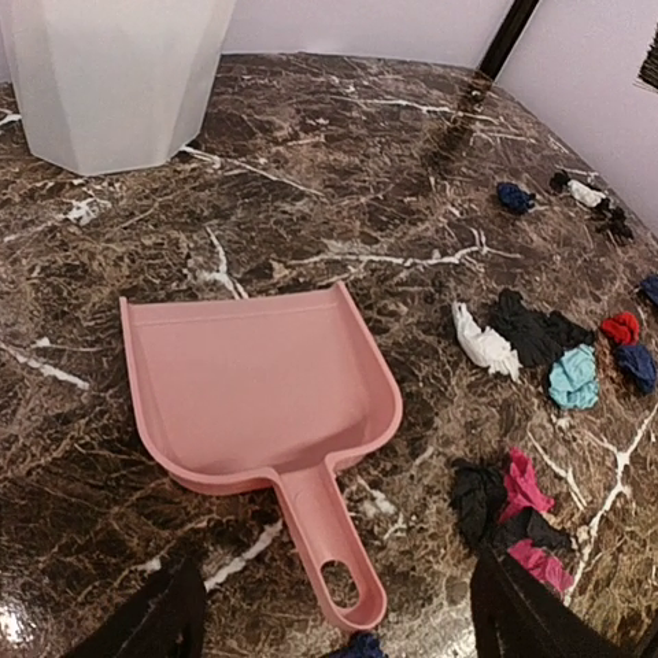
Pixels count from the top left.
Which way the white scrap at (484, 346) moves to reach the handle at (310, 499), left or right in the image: left.
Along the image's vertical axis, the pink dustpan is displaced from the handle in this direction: up.
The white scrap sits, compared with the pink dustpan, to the right in the photo.
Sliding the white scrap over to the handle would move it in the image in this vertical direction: down.
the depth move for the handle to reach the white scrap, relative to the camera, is farther
